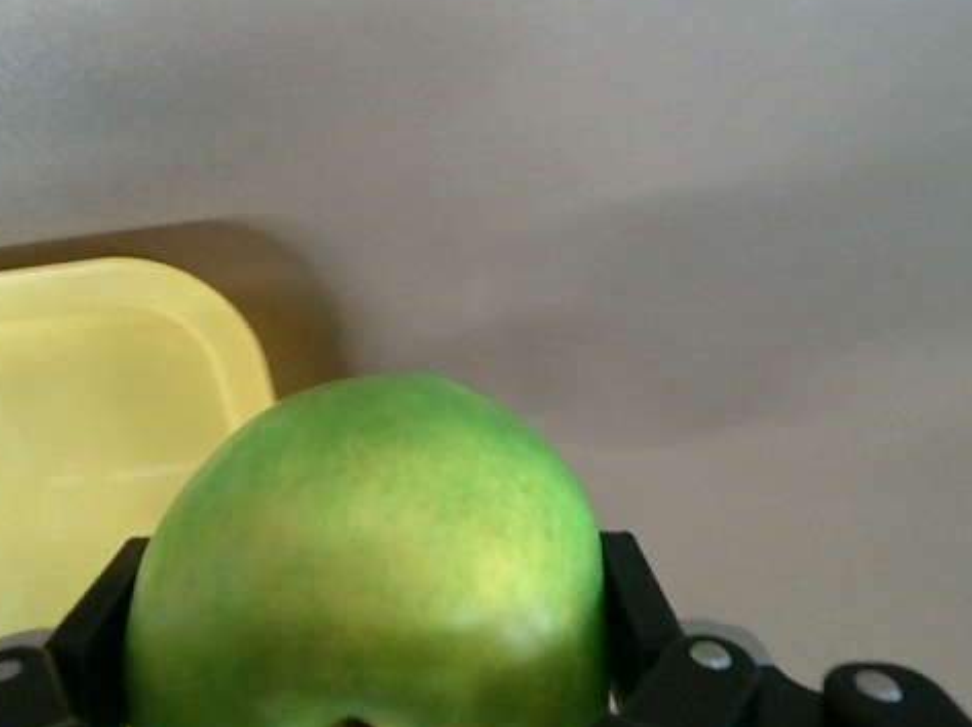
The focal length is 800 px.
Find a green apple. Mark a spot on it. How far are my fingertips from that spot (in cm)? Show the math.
Where the fingertips would meet: pixel (382, 555), depth: about 16.4 cm
Green apple: pixel (372, 576), depth: about 10.9 cm
Ahead = object depth - fingertip depth = 10.9 - 16.4 = -5.5 cm
Right of the fingertips: about 0.2 cm
Down from the fingertips: about -1.7 cm
Distance = sqrt(ahead^2 + right^2 + down^2) = sqrt((-5.5)^2 + 0.2^2 + (-1.7)^2) = 5.8 cm
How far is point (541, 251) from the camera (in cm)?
23.4
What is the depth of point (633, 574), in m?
0.13
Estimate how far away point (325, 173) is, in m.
0.23
